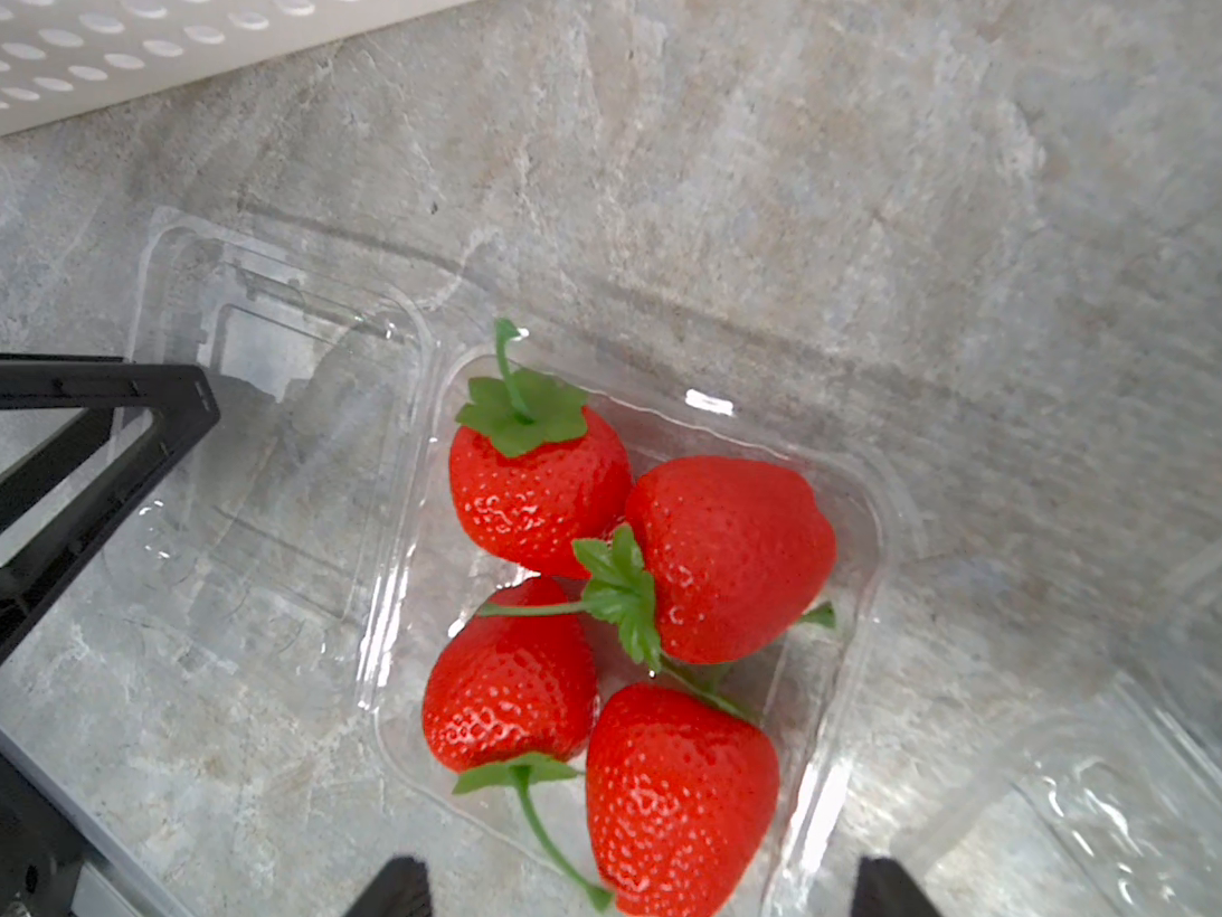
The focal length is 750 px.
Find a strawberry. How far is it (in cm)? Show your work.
Pixel: (683, 769)
Endpoints: (586, 781), (764, 837)
Span in pixels = √((764 − 586)² + (837 − 781)²) = 187 px
Actual span ≈ 3.7 cm
Depth = focal length × actual span ÷ span in pixels = 750 × 3.7 ÷ 187 = 14.8 cm
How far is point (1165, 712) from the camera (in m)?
0.145
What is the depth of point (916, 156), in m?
0.155
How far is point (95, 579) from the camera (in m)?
0.253
